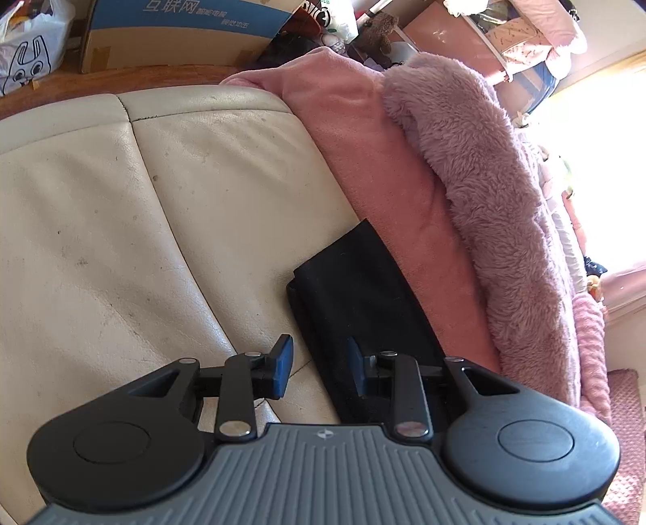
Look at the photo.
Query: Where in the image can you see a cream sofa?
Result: (121, 202)
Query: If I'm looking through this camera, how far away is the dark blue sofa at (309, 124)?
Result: Not visible.
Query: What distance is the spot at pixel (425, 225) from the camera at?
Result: About 290 millimeters.
